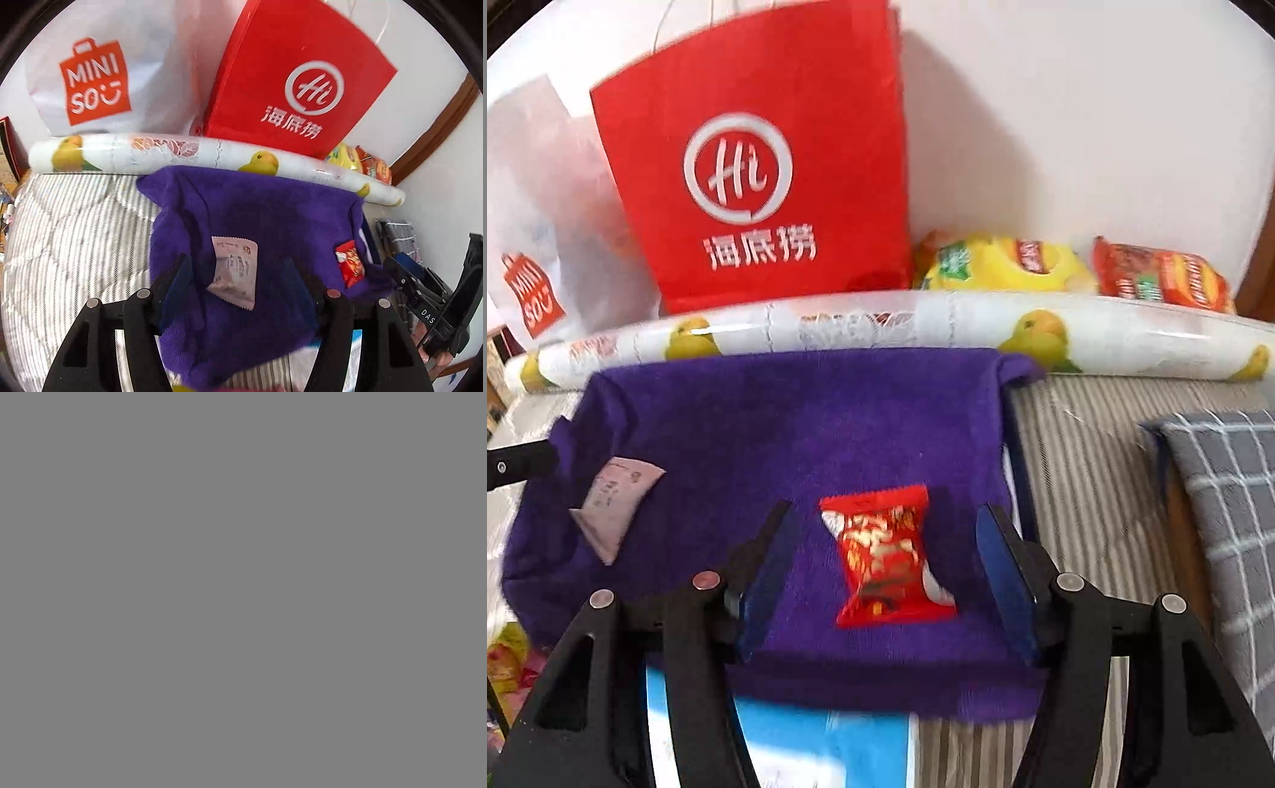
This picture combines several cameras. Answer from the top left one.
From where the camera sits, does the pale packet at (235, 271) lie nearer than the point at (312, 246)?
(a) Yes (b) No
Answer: (a) Yes
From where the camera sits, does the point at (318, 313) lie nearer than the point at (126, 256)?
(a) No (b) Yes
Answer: (b) Yes
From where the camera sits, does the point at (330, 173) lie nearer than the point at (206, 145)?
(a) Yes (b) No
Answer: (b) No
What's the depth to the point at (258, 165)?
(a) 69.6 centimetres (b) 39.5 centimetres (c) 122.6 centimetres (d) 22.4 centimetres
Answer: (d) 22.4 centimetres
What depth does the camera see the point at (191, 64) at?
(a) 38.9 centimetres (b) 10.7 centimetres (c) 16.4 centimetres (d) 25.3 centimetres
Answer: (c) 16.4 centimetres
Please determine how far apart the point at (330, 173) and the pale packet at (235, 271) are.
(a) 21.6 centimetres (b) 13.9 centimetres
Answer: (a) 21.6 centimetres
